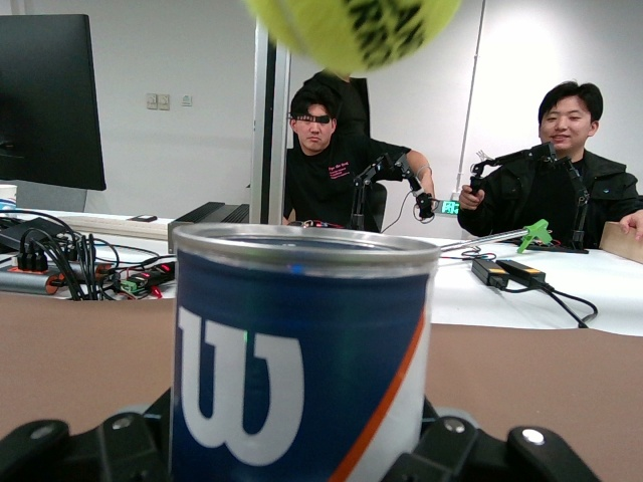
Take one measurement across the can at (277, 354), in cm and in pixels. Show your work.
Real span ~ 6.4 cm
Endpoints: (175, 352), (426, 357)
Span in the image = sqrt((426 - 175)**2 + (357 - 352)**2) = 251 px
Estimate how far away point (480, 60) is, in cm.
293.7
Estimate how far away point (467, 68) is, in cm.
295.2
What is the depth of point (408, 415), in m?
0.098
